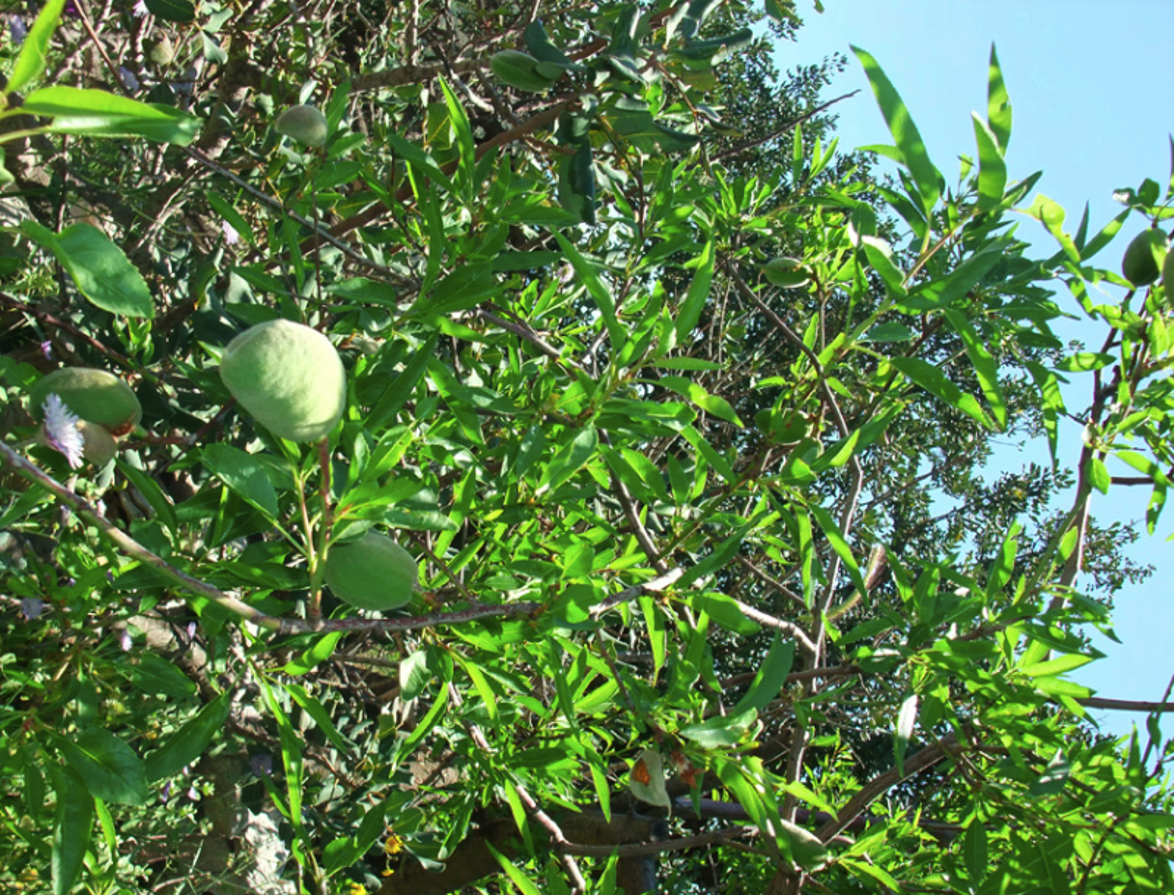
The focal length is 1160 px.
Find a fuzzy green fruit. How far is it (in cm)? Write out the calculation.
Location: (286, 379)
Endpoints: (237, 336), (336, 421)
Apparent size = sqrt((336 - 237)^2 + (421 - 336)^2) = 130 px
True size ≈ 3.8 cm
Depth = focal length * true size / apparent size = 1160 * 3.8 / 130 = 33.9 cm
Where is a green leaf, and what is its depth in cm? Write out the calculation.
Location: (110, 115)
Endpoints: (25, 101), (198, 129)
Apparent size = sqrt((198 - 25)^2 + (129 - 101)^2) = 175 px
True size ≈ 4.2 cm
Depth = focal length * true size / apparent size = 1160 * 4.2 / 175 = 27.8 cm
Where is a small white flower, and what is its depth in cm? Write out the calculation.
Location: (63, 432)
Endpoints: (50, 395), (78, 468)
Apparent size = sqrt((78 - 50)^2 + (468 - 395)^2) = 78 px
True size ≈ 2.4 cm
Depth = focal length * true size / apparent size = 1160 * 2.4 / 78 = 35.7 cm
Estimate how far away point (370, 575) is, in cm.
38.0
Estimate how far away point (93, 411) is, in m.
0.388
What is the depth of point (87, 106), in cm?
27.6
